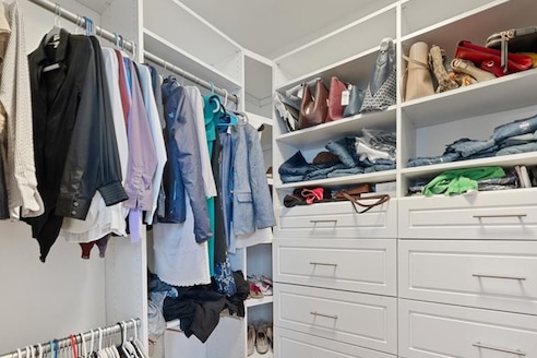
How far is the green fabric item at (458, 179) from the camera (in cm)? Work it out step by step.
Edges: (424, 186), (505, 175)
Actual size ~ 34.7 cm
Size in the image = sqrt((505 - 424)**2 + (186 - 175)**2) = 82 px
Focal length ~ 300 px
Distance from the camera = focal length * actual size / size in the image = 300 * 34.7 / 82 = 127.0 cm
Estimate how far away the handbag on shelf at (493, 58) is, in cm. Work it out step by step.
Edges: (455, 50), (530, 68)
Actual size ~ 31.3 cm
Size in the image = sqrt((530 - 455)**2 + (68 - 50)**2) = 77 px
Distance from the camera = focal length * actual size / size in the image = 300 * 31.3 / 77 = 121.9 cm
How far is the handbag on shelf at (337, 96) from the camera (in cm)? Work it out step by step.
Edges: (336, 76), (329, 121)
Actual size ~ 25.1 cm
Size in the image = sqrt((336 - 329)**2 + (121 - 76)**2) = 46 px
Distance from the camera = focal length * actual size / size in the image = 300 * 25.1 / 46 = 163.7 cm
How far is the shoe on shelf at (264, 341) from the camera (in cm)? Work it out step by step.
Edges: (262, 329), (262, 354)
Actual size ~ 15.8 cm
Size in the image = 354 - 329 = 25 px
Distance from the camera = focal length * actual size / size in the image = 300 * 15.8 / 25 = 189.6 cm
